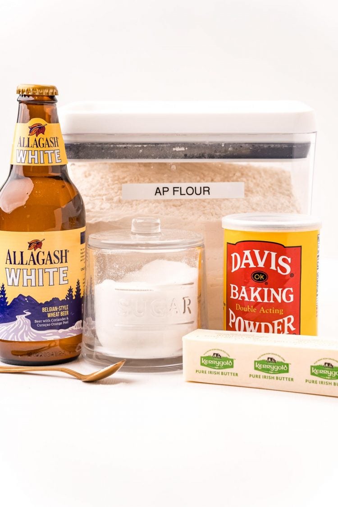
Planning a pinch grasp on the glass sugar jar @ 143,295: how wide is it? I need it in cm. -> 8.8 cm
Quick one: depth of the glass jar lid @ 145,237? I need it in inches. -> 29.4 in
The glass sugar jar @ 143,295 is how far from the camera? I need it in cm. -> 71.6 cm
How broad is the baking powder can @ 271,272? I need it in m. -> 0.067 m
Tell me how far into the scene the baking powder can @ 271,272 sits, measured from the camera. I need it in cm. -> 72.3 cm
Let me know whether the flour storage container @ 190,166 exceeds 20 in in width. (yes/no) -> no
